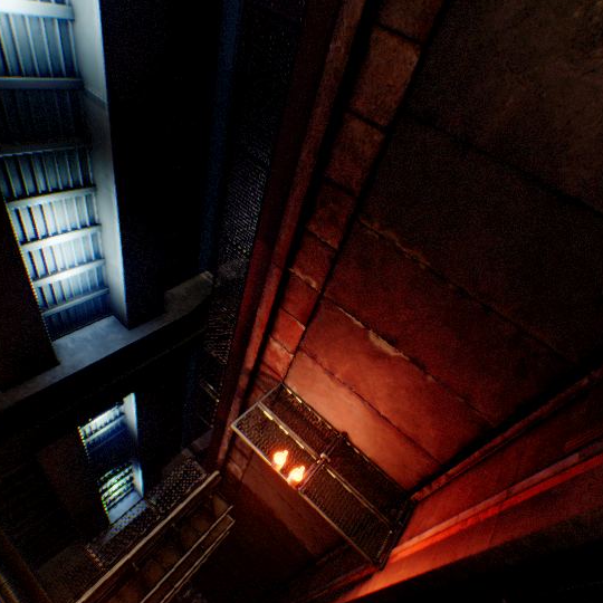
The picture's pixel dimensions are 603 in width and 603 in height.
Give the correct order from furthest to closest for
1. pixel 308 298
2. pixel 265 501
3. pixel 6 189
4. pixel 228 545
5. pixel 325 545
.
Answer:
pixel 228 545 > pixel 265 501 > pixel 325 545 > pixel 6 189 > pixel 308 298

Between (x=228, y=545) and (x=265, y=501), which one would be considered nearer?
(x=265, y=501)

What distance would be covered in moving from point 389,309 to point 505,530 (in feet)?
13.7

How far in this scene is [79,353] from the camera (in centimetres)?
1648

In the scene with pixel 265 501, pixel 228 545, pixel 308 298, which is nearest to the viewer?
pixel 308 298

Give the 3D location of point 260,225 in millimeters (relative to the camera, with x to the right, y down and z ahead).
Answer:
(-996, -1866, 8970)

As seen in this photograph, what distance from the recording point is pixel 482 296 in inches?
241

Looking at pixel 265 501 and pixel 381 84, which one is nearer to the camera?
pixel 381 84

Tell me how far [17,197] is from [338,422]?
41.9 feet

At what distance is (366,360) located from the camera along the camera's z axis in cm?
838

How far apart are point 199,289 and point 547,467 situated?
63.8 feet

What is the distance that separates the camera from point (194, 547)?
1608cm

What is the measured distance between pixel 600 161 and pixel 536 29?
1.79m

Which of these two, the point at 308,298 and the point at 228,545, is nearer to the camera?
the point at 308,298

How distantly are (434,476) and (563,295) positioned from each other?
5457 millimetres

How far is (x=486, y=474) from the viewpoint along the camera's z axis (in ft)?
21.4

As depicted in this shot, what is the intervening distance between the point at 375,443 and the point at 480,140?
24.4 feet

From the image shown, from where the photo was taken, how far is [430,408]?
25.5 ft

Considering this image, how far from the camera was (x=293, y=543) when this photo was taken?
51.3ft

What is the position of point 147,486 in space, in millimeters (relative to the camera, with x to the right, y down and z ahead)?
(-14793, 17900, 33763)

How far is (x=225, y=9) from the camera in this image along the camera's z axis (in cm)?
1640

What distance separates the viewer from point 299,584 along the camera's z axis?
15.3m

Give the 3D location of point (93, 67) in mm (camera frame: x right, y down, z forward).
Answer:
(-6117, -6850, 11047)
